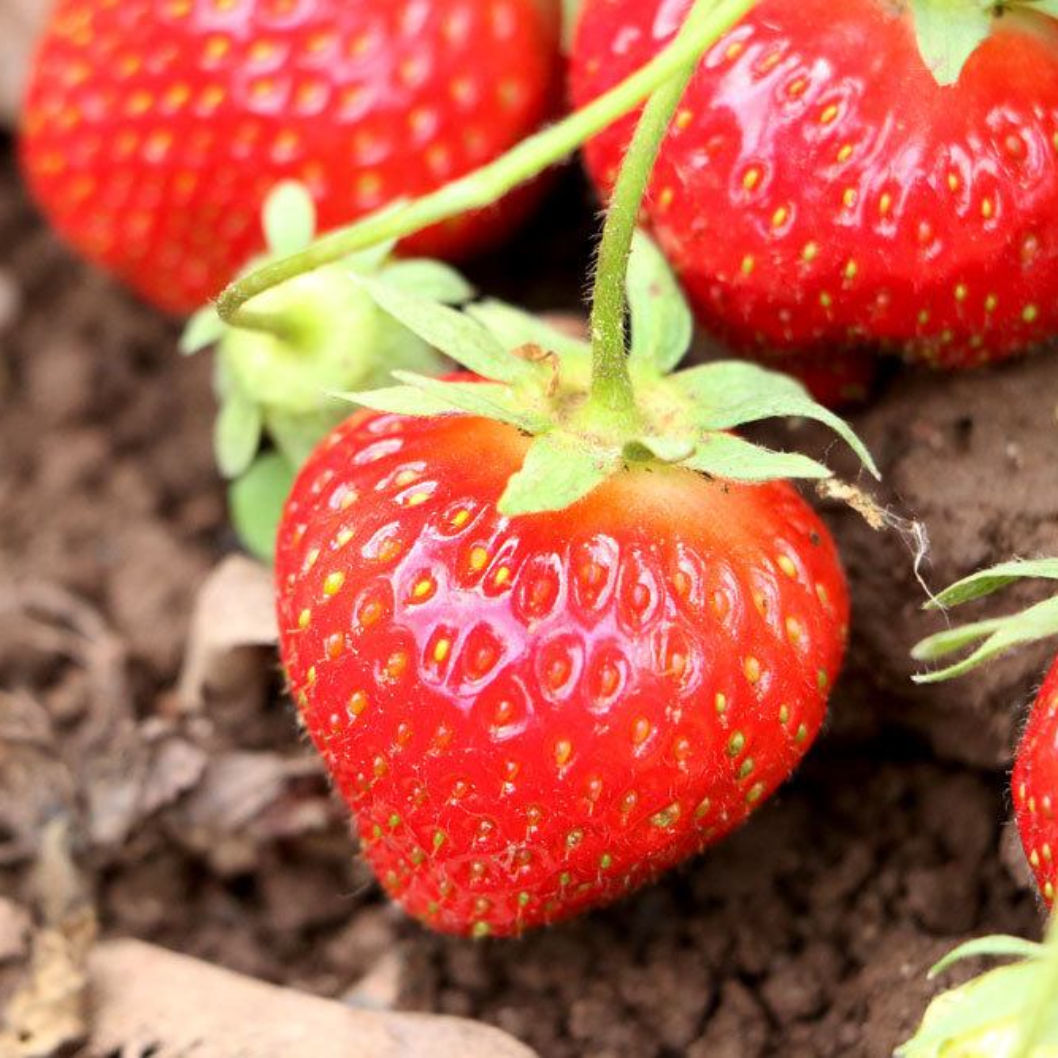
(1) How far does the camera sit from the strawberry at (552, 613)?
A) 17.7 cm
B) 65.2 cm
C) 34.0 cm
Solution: A
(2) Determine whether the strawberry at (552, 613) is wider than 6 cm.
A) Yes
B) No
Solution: B
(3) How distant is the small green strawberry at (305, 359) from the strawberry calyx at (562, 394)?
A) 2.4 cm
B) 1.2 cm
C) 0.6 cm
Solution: A
